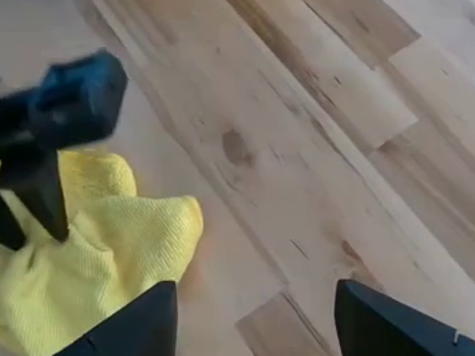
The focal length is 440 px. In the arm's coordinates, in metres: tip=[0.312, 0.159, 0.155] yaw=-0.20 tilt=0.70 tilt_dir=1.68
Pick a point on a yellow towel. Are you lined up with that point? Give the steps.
Yellow towel: at (39, 292)
Where the gripper would land if lowered vertically: (306, 334)
Error right in the image ≈ -0.162 m
Error up in the image ≈ 0.026 m
Image right, in the arm's axes = (cos(yaw), sin(yaw)) = (cos(-0.20), sin(-0.20)) = (0.980, -0.199)
Image up, in the arm's axes = (-sin(yaw), cos(yaw)) = (0.199, 0.980)
Move = error right × image right + error up × image up = -0.162 × (0.980, -0.199) + 0.026 × (0.199, 0.980) = (-0.154, 0.058) m
Target = tip + move = (0.312, 0.159) + (-0.154, 0.058) = (0.158, 0.217) m
Length of the move = √((-0.154)² + 0.058²) = 0.165 m
Lined up (within 0.02 m)? 0.165 ≥ 0.02, so no
